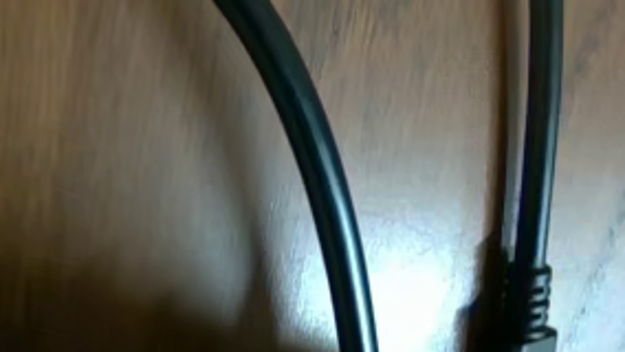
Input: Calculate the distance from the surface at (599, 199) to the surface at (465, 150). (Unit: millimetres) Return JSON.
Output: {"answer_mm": 28}
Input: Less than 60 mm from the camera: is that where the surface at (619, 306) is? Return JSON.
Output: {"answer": false}
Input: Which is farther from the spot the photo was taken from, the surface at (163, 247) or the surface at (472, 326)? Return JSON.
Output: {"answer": "surface at (472, 326)"}
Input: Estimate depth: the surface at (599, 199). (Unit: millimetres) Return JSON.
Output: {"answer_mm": 108}
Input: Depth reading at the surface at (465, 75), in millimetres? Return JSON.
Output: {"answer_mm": 94}
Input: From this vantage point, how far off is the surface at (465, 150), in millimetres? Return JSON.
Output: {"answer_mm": 96}
